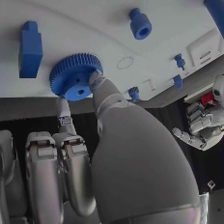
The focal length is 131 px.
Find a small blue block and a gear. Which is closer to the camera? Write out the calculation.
Small blue block: pixel (29, 48), depth ≈ 6.8 cm
Gear: pixel (75, 74), depth ≈ 13.0 cm
Depths: 6.8 < 13.0
Closer to the camera: small blue block
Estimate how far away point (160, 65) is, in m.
0.200
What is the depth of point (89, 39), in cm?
10.9
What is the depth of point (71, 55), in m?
0.121
